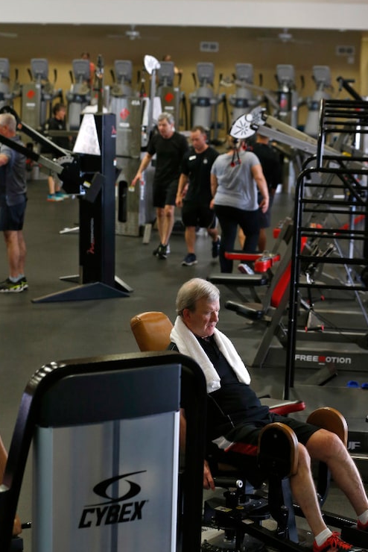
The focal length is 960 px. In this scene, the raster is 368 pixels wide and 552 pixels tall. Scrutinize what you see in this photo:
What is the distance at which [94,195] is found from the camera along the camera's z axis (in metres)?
7.93

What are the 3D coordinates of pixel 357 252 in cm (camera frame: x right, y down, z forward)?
(184, -25, 1018)

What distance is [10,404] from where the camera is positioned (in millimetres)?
5213

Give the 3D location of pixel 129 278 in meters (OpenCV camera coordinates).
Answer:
(-0.51, 0.02, 9.16)

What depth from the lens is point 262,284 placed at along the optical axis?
6873 millimetres

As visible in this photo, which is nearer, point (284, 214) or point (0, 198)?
point (0, 198)

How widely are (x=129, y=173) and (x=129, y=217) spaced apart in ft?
1.79

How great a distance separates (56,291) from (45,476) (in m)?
6.48

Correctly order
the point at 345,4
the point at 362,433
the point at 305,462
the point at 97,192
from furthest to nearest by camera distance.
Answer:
1. the point at 345,4
2. the point at 97,192
3. the point at 362,433
4. the point at 305,462

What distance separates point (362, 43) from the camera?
22941 millimetres

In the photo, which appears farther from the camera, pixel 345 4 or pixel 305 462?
pixel 345 4

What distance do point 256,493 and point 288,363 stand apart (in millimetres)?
935

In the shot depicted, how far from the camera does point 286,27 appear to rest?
710 inches

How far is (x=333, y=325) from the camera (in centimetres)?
658

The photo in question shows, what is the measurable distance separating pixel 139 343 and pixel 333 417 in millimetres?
842

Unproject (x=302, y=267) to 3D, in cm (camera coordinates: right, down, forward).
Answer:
(80, -6, 650)

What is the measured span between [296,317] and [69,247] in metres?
6.65

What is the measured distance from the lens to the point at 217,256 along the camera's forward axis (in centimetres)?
1029

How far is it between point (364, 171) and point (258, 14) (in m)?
14.1

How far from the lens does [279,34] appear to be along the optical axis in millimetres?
19488

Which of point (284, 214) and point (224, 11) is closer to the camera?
point (284, 214)

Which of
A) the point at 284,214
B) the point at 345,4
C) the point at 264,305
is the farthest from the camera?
the point at 345,4

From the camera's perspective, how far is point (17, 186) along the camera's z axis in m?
8.13
